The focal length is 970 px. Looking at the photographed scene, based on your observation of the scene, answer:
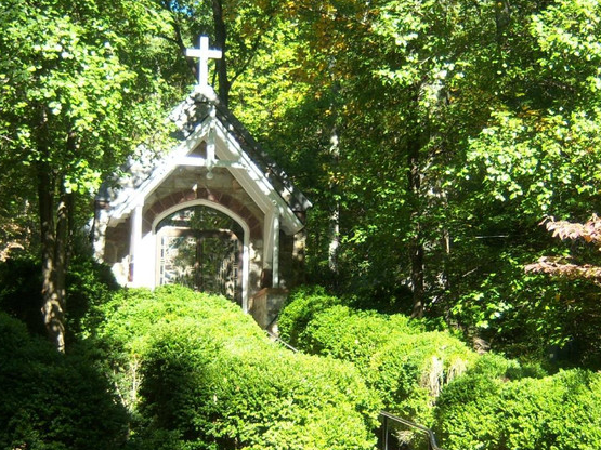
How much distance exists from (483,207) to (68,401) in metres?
9.21

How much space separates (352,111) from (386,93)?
56.8 inches

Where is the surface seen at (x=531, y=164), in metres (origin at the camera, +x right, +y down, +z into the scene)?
(2.92, -0.76, 12.55)

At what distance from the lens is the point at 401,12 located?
15463 mm

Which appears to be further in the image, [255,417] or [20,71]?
[20,71]

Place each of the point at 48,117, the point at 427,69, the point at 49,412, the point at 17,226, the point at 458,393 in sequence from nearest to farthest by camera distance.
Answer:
the point at 49,412
the point at 458,393
the point at 48,117
the point at 427,69
the point at 17,226

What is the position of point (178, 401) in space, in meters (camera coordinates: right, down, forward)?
(-1.08, 1.56, 8.47)

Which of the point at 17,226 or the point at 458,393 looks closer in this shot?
the point at 458,393

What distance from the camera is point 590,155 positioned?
39.8ft

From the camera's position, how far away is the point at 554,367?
14523 millimetres

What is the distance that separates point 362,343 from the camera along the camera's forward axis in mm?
14713

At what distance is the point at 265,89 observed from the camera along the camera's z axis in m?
32.0

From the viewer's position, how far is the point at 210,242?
22317 millimetres

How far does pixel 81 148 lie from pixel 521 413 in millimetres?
6778

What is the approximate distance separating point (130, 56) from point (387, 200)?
15.8 feet

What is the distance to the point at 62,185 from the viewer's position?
14834 mm

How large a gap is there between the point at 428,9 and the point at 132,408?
9.03m

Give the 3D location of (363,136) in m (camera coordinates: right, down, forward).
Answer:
(1.15, -1.62, 18.12)

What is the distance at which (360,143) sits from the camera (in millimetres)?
17232

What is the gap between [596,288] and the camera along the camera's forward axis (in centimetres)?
1218

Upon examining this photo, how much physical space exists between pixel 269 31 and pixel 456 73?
50.0ft

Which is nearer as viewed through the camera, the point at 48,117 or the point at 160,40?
the point at 48,117

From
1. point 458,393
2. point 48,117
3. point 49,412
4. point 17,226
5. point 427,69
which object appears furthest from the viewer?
point 17,226
